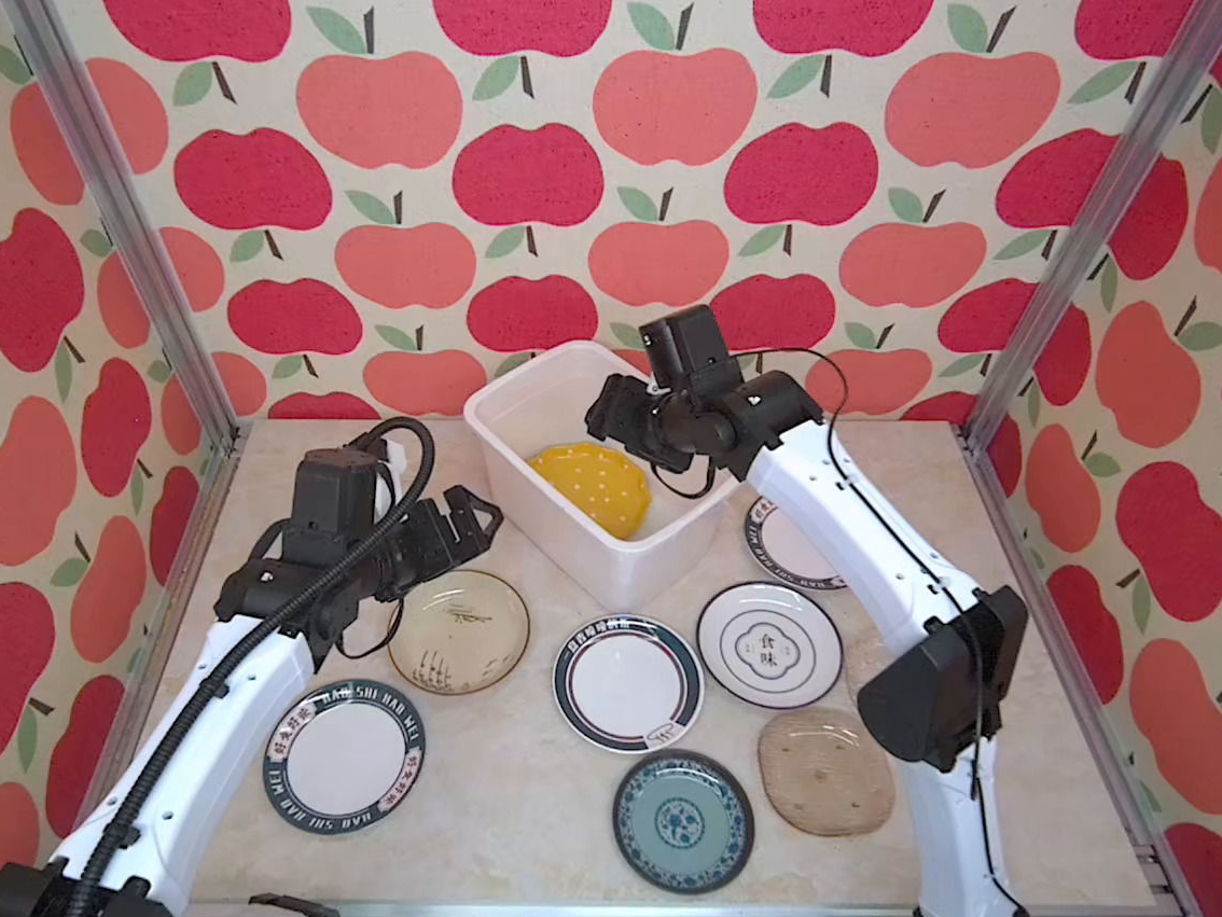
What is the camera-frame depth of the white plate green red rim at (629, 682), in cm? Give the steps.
True span ≈ 18.0 cm
Opposite edges: (554, 682), (704, 682)
Span in pixels = 704 - 554 = 150 px
Focal length ≈ 790 px
Depth = focal length · true span / span in pixels = 790 · 18.0 / 150 = 94.8 cm
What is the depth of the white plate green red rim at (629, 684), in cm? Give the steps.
True span ≈ 17.7 cm
Opposite edges: (629, 614), (629, 754)
Span in pixels = 754 - 614 = 140 px
Depth = focal length · true span / span in pixels = 790 · 17.7 / 140 = 99.9 cm
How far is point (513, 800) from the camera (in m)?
0.877
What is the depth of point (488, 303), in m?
1.106
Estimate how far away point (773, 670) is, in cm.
96.9
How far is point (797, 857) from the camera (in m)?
0.834
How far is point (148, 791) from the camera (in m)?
0.440
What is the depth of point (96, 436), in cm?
92.0
